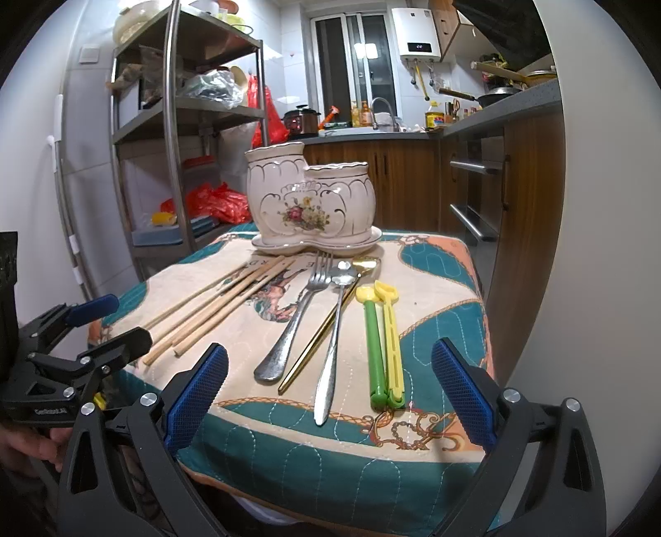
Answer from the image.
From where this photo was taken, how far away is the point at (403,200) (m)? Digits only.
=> 1.658
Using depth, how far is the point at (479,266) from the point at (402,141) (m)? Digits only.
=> 1.074
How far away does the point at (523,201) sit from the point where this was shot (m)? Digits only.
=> 0.447
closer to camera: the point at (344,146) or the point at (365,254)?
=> point at (365,254)
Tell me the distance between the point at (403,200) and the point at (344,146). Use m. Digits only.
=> 0.551
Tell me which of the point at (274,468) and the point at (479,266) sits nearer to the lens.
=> point at (274,468)
